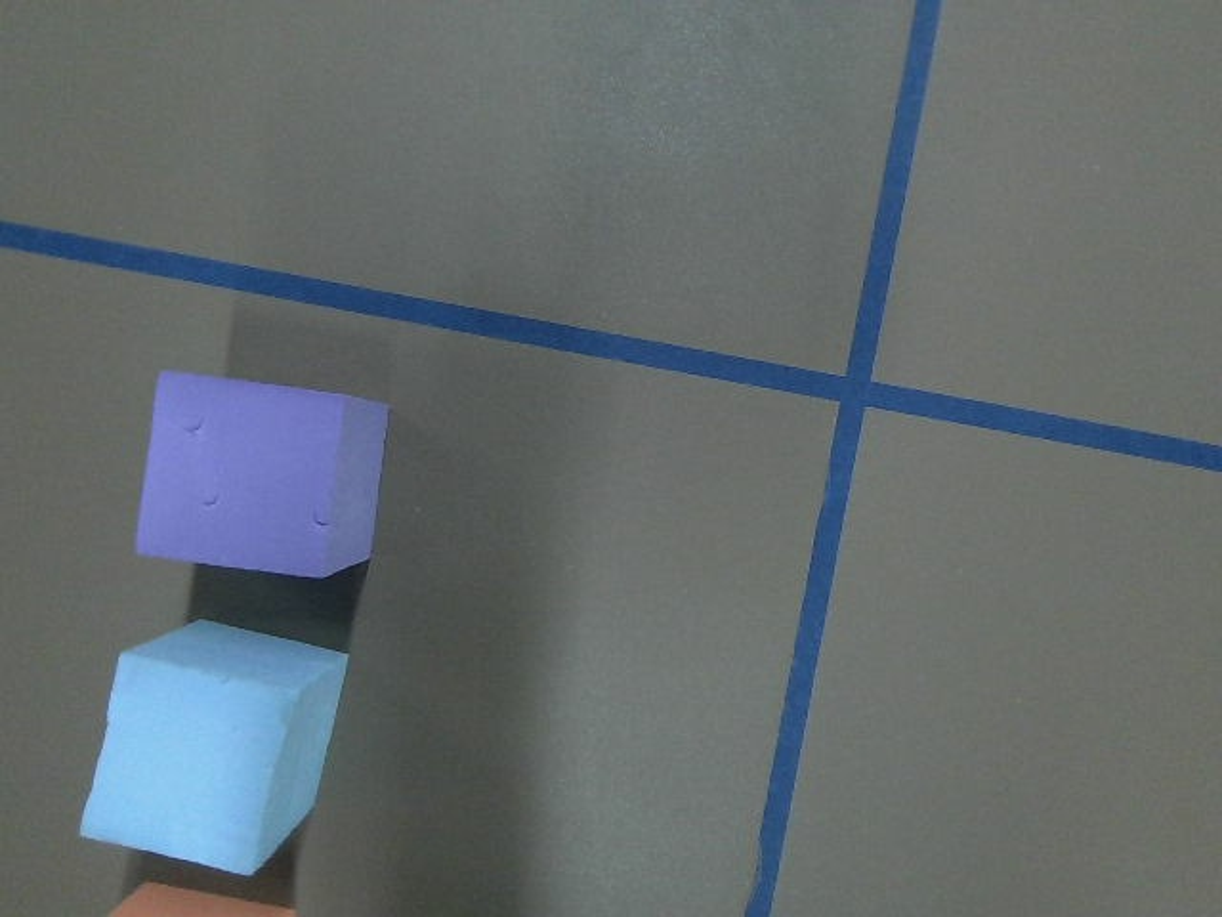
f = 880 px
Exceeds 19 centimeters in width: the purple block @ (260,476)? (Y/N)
N
